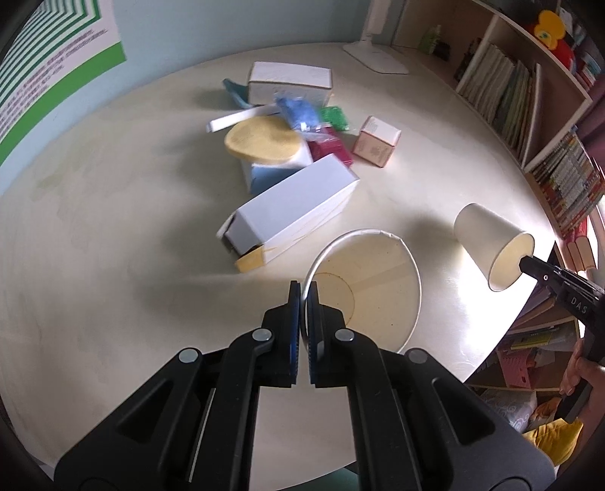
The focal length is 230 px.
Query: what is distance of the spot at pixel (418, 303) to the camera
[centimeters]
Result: 13.4
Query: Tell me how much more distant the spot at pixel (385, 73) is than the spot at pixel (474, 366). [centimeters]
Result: 20.4
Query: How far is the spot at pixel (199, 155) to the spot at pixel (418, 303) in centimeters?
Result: 27.9
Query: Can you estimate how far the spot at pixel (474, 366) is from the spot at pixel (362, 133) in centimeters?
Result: 31.7
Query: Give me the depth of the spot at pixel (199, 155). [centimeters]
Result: 25.7
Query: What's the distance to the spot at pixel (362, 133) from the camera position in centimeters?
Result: 24.9
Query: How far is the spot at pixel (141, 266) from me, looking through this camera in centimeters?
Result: 19.9
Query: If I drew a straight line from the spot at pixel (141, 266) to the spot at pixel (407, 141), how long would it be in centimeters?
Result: 39.0
